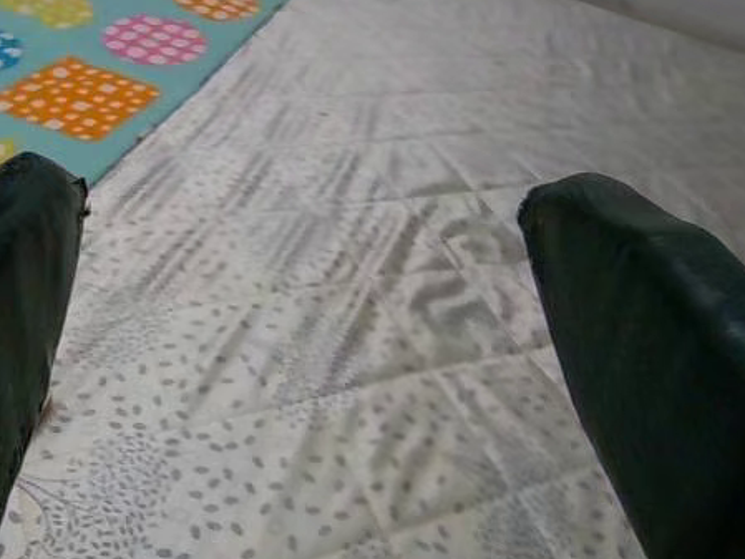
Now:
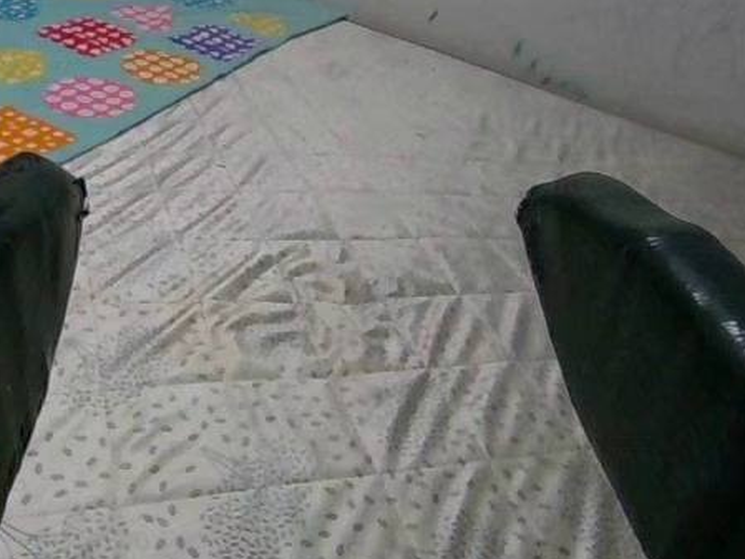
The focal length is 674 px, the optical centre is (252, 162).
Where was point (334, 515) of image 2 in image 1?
[597, 512]
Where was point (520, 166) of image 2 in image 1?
[602, 91]
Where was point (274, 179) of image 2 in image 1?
[381, 126]
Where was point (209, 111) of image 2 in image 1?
[284, 49]
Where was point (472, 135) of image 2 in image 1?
[545, 59]
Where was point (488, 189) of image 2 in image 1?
[585, 120]
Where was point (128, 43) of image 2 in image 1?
out of view
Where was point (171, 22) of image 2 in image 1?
out of view
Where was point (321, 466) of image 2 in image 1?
[562, 458]
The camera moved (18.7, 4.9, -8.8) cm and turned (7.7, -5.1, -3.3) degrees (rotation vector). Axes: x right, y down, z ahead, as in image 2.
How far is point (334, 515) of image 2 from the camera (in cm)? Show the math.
Same point in image 1: (597, 512)
Lens distortion: small
Without the rotation = (597, 512) rotated by (-7.7, 5.1, 3.3) degrees = (686, 685)
Parallax in x = 686 − 334 = 352 px
Pixels from centre = 686 − 252 = 434 px
Depth = (focal length × move right − pixels from centre × move ahead) / parallax = (674 × 18.7 − 434 × (-8.8)) / 352 = (12603.8 − (-3819.2)) / 352 = 16423 / 352 = 46.7 cm
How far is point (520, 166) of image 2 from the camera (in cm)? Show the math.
Same point in image 1: (602, 91)
Lens distortion: small
Without the rotation = (602, 91) rotated by (-7.7, 5.1, 3.3) degrees = (682, 204)
Parallax in x = 682 − 520 = 162 px
Pixels from centre = 682 − 252 = 430 px
Depth = (focal length × move right − pixels from centre × move ahead) / parallax = (674 × 18.7 − 430 × (-8.8)) / 162 = (12603.8 − (-3784)) / 162 = 16387.8 / 162 = 101.2 cm
